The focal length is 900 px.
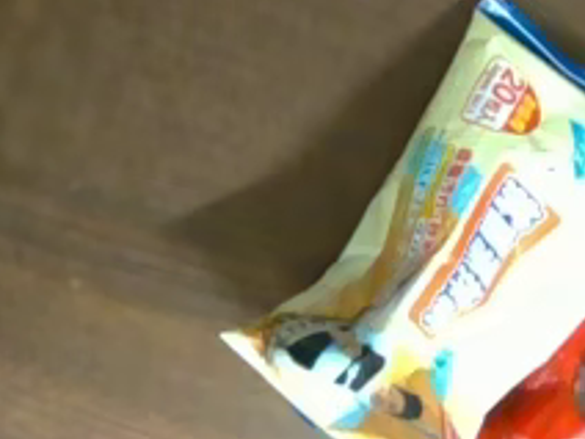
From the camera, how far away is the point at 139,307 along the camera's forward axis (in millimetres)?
429

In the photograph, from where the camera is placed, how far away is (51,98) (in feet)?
1.357

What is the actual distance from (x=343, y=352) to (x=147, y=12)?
0.180m

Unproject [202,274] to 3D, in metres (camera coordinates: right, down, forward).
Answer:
(-0.043, 0.026, 0.432)

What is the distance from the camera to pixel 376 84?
0.437m

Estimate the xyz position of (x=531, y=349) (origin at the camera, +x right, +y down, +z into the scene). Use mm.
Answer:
(110, 59, 421)

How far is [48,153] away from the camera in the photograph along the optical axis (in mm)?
416

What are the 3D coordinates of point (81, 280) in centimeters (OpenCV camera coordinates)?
(-9.9, 2.8, 42.4)

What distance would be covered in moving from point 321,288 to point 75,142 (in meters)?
0.135

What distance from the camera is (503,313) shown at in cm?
41.9

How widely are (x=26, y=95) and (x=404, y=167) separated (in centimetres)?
18.1

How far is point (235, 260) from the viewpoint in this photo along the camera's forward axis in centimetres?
43.4

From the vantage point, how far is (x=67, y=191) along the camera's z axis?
0.419 m

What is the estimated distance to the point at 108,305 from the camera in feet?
1.400

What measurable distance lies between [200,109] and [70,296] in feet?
0.351

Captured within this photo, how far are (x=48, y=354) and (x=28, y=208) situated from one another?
69mm

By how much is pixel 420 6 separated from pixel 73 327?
0.747 feet

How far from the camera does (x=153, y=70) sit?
420 mm
